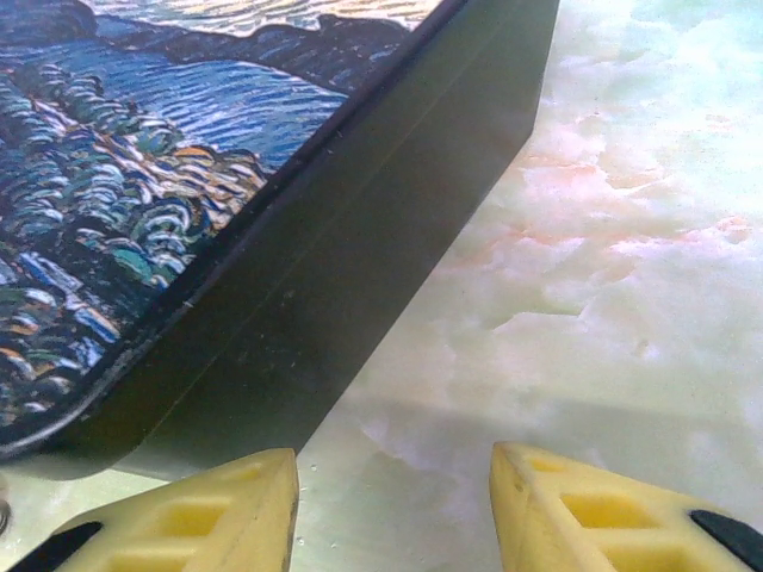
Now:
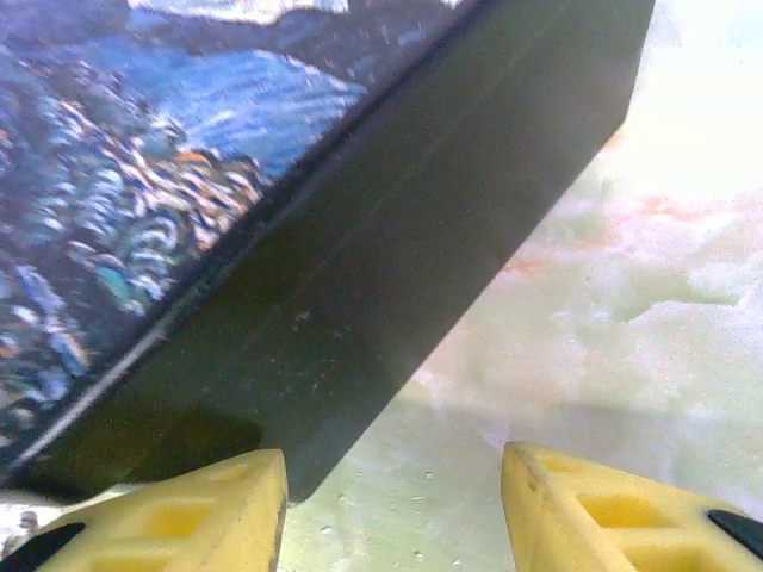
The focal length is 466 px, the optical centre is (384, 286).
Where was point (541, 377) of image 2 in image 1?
[418, 378]
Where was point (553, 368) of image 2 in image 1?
[429, 370]
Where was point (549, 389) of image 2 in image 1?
[424, 388]
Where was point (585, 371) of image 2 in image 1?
[456, 372]
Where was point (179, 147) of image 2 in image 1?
moved
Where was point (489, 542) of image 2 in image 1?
[365, 525]
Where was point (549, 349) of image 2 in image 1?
[426, 353]
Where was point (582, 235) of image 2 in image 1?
[461, 254]
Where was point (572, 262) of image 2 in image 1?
[451, 278]
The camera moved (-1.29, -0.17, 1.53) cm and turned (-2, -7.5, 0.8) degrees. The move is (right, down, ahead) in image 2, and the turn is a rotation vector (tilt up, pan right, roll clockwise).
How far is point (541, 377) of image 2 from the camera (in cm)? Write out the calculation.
In image 1: (418, 378)
Lens distortion: small
Without the rotation = (418, 378) rotated by (2, 7.5, -0.8) degrees = (481, 362)
Disparity in x = 481 - 541 = -60 px
Pixels from centre = 481 - 384 = 97 px
Depth = (focal length * move right - pixels from centre * move ahead) / disparity = (466 * (-1.29) - 97 * 1.53) / (-60) = (-601.14 - 148.41) / (-60) = -749.55 / (-60) = 12.5 cm
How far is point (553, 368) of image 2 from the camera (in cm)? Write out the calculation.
In image 1: (429, 370)
Lens distortion: small
Without the rotation = (429, 370) rotated by (2, 7.5, -0.8) degrees = (492, 354)
Disparity in x = 492 - 553 = -61 px
Pixels from centre = 492 - 384 = 108 px
Depth = (focal length * move right - pixels from centre * move ahead) / disparity = (466 * (-1.29) - 108 * 1.53) / (-61) = (-601.14 - 165.24) / (-61) = -766.38 / (-61) = 12.6 cm
